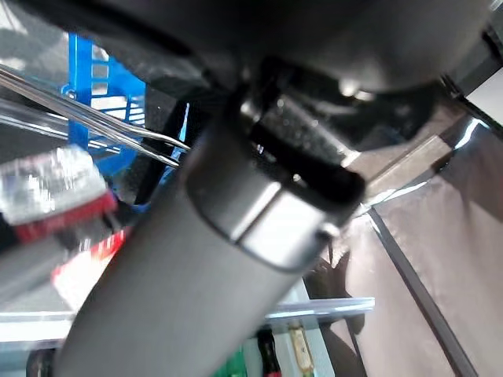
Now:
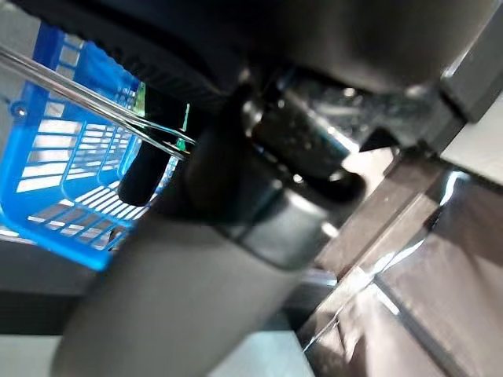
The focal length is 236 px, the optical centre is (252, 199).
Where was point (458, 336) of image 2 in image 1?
[428, 263]
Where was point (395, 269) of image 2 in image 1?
[392, 203]
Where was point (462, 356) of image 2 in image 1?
[426, 277]
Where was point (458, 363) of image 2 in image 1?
[421, 281]
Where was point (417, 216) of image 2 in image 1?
[427, 157]
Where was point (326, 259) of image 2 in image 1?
hidden
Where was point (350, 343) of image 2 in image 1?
[337, 255]
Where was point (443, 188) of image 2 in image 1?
[460, 133]
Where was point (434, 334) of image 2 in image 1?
[408, 259]
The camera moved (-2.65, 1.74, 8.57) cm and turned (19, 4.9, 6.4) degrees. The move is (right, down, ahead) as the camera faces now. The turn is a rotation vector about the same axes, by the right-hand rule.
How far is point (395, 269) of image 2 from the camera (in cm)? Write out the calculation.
Match in image 1: (392, 203)
Lens distortion: small
Corrected for the turn = (392, 203) rotated by (-19, -4.9, -6.4) degrees = (376, 267)
Parallax in x = 376 - 395 = -19 px
Pixels from centre = 376 - 252 = 124 px
Depth = (focal length · move right - pixels from centre · move ahead) / parallax = (236 · (-2.65) - 124 · 8.57) / (-19) = (-625.4 - 1062.68) / (-19) = -1688.08 / (-19) = 88.8 cm
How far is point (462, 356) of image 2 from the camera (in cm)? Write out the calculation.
Match in image 1: (426, 277)
Lens distortion: too large to triangulate
Depth ≈ 67.9 cm
